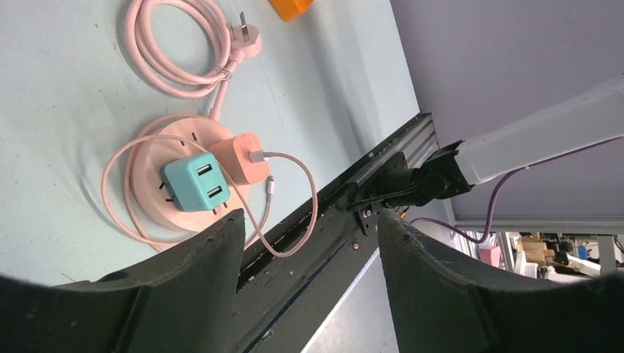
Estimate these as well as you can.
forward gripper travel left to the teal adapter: 6 cm
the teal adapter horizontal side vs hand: Left
